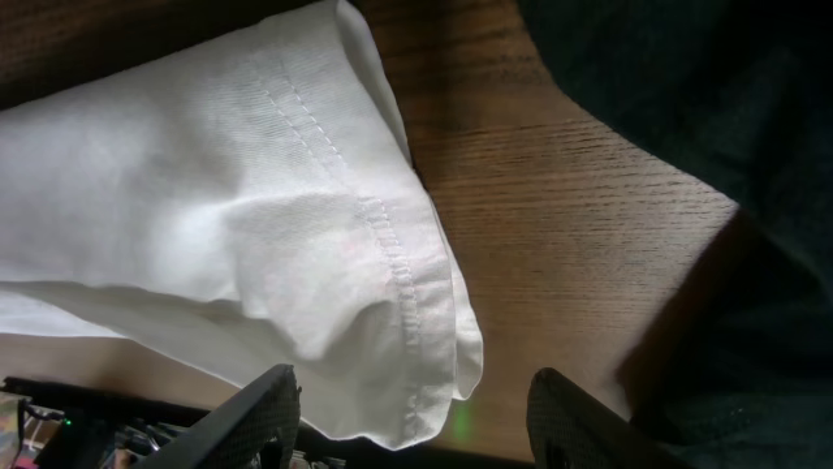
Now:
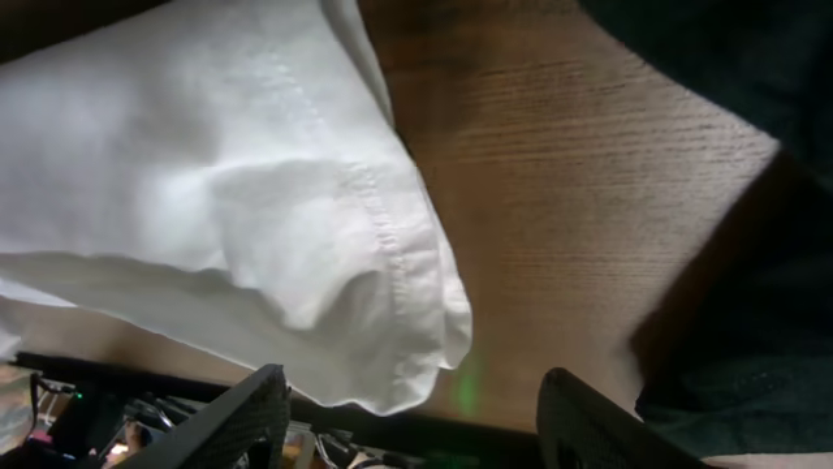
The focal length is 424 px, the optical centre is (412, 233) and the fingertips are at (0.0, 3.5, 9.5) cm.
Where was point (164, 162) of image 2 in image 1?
[180, 197]
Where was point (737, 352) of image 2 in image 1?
[714, 388]
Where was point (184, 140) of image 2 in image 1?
[202, 175]
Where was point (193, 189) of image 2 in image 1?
[208, 222]
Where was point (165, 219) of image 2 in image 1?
[178, 251]
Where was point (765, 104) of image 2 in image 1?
[721, 171]
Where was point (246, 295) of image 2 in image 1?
[256, 325]
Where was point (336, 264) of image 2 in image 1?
[348, 294]
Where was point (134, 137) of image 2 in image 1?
[152, 173]
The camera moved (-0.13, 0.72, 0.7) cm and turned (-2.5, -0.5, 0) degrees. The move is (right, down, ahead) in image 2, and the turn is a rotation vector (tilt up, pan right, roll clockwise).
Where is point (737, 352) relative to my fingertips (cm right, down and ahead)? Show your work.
Same point in image 1: (714, 388)
Lens distortion: small
Without the rotation = (714, 388) rotated by (2.5, 0.5, 0) degrees = (715, 368)
Disparity in x = 715 - 737 = -22 px
Pixels from centre = 715 - 412 = 303 px
Depth = (focal length · move right - pixels from centre · move ahead) / disparity = (424 · (-0.13) - 303 · 0.7) / (-22) = (-55.12 - 212.1) / (-22) = -267.22 / (-22) = 12.1 cm
Right of the camera ≈ 9.4 cm
Down from the camera ≈ 3.5 cm
From the fingertips = (right, down, depth) - fingertips = (9.4, 3.5, 12.1) - (0.0, 3.5, 9.5) = (9.4, 0.0, 2.6) cm
Would the fingertips close on that exact spot? no
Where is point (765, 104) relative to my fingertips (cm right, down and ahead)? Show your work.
Same point in image 1: (721, 171)
Lens distortion: small
Without the rotation = (721, 171) rotated by (2.5, 0.5, 0) degrees = (729, 152)
Disparity in y = 152 - 104 = 48 px
Pixels from centre = 152 - 233 = -81 px
Depth = (focal length · move down - pixels from centre · move ahead) / disparity = (424 · 0.72 - (-81) · 0.7) / 48 = (305.28 - (-56.7)) / 48 = 361.98 / 48 = 7.5 cm
Right of the camera = (x - centre x) · depth / focal length = (765 - 412) · 7.5 / 424 = 6.2 cm
Down from the camera = (y - centre y) · depth / focal length = (104 - 233) · 7.5 / 424 = -2.3 cm
From the fingertips = (right, down, depth) - fingertips = (6.2, -2.3, 7.5) - (0.0, 3.5, 9.5) = (6.2, -5.8, -2.0) cm
Would the fingertips close on that exact spot? no
